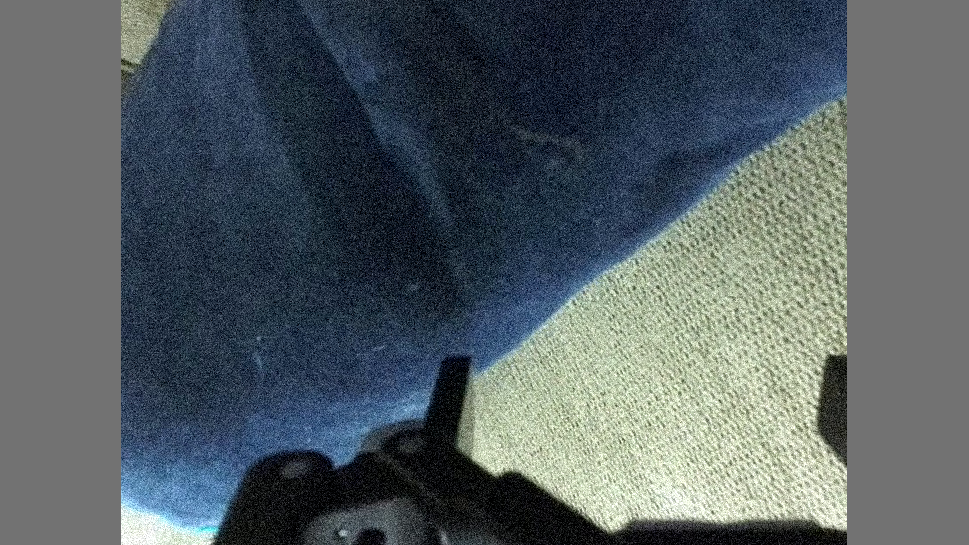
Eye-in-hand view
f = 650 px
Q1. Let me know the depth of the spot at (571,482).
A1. The camera is separated from the spot at (571,482) by 0.320 m.

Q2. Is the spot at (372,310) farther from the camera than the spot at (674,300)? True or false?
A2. false

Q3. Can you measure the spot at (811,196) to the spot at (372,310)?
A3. The estimated distance from the spot at (372,310) to the spot at (811,196) is 0.145 m.

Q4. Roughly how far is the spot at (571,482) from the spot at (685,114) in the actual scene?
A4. A string stretched from the spot at (571,482) to the spot at (685,114) would measure 0.236 m.

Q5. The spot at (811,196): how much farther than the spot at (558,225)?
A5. In this image, the spot at (811,196) is behind the spot at (558,225) by roughly 0.060 m.

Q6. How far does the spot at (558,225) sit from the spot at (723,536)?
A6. The segment joining the spot at (723,536) and the spot at (558,225) has a length of 0.077 m.

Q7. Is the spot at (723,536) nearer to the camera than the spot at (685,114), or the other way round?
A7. When the spot at (685,114) and the spot at (723,536) are compared by distance to the camera, the closer is the spot at (723,536).

